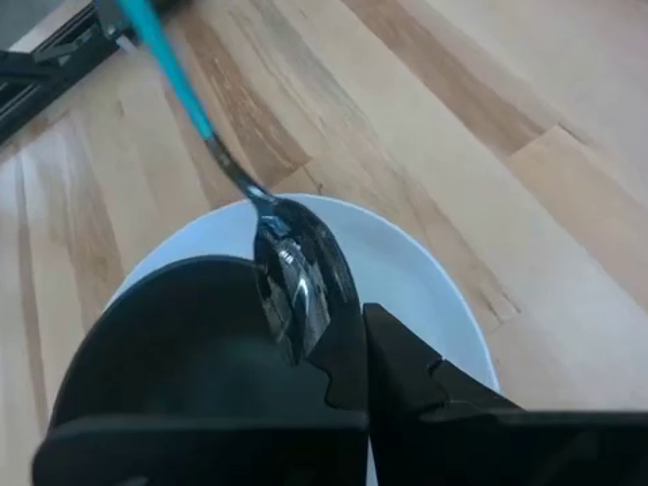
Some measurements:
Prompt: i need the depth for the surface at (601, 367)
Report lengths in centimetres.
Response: Approximately 20.0 cm.

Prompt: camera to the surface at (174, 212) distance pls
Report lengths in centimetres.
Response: Approximately 34.3 cm.

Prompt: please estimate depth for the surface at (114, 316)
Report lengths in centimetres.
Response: Approximately 21.8 cm.

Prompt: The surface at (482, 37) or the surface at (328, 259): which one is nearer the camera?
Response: The surface at (328, 259).

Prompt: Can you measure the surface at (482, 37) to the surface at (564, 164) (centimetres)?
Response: Approximately 11.2 cm.

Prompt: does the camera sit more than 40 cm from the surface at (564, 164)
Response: No.

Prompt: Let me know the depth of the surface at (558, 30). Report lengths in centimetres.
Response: Approximately 27.5 cm.

